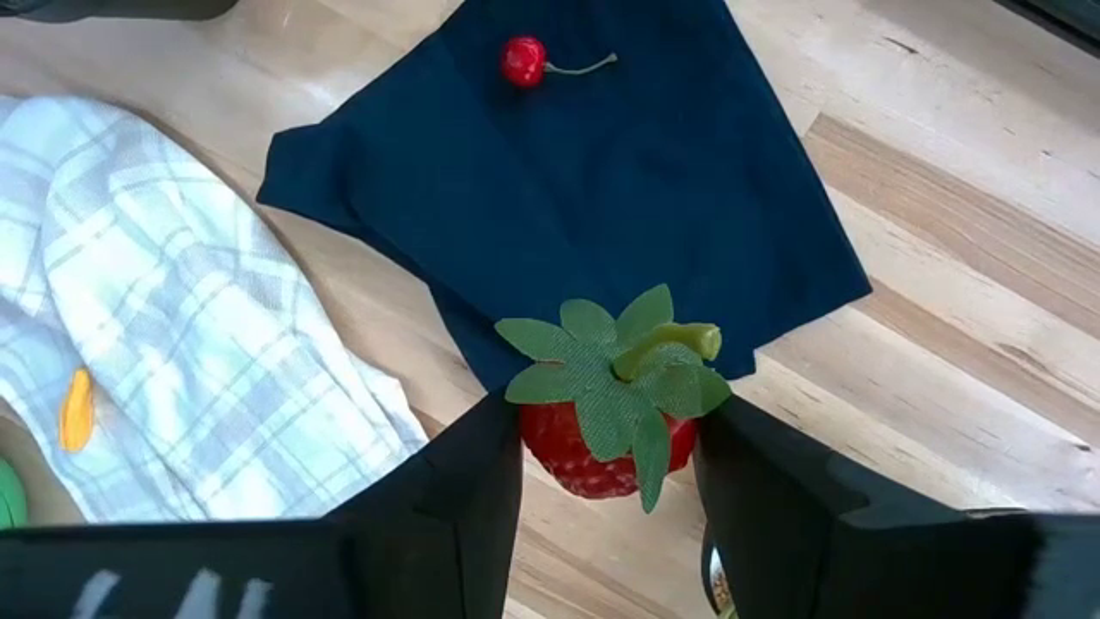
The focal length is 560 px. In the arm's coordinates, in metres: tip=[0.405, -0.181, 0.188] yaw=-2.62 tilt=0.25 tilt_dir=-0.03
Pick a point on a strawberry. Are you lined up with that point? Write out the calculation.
Strawberry: at (616, 389)
Spot straight below the gripper: (615, 403)
Offset right in the image ≈ 0.001 m
Offset up in the image ≈ 0.008 m
Image right, in the arm's axes = (cos(yaw), sin(yaw)) = (cos(-2.62), sin(-2.62)) = (-0.867, -0.498)
Image up, in the arm's axes = (-sin(yaw), cos(yaw)) = (0.498, -0.867)
Move = offset right × image right + offset up × image up = 0.001 × (-0.867, -0.498) + 0.008 × (0.498, -0.867) = (0.003, -0.007) m
Goal = tip + move = (0.405, -0.181) + (0.003, -0.007) = (0.408, -0.188) m
Length of the move = √(0.003² + (-0.007)²) = 0.008 m
Lined up (within 0.02 m)? 0.008 < 0.02, so yes
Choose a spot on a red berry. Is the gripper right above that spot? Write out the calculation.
Red berry: at (525, 52)
Spot straight below the gripper: (615, 403)
Offset right in the image ≈ -0.064 m
Offset up in the image ≈ 0.099 m
Image right, in the arm's axes = (cos(yaw), sin(yaw)) = (cos(-2.62), sin(-2.62)) = (-0.867, -0.498)
Image up, in the arm's axes = (-sin(yaw), cos(yaw)) = (0.498, -0.867)
Move = offset right × image right + offset up × image up = -0.064 × (-0.867, -0.498) + 0.099 × (0.498, -0.867) = (0.105, -0.054) m
Goal = tip + move = (0.405, -0.181) + (0.105, -0.054) = (0.510, -0.235) m
Length of the move = √(0.105² + (-0.054)²) = 0.118 m
Lined up (within 0.02 m)? 0.118 ≥ 0.02, so no
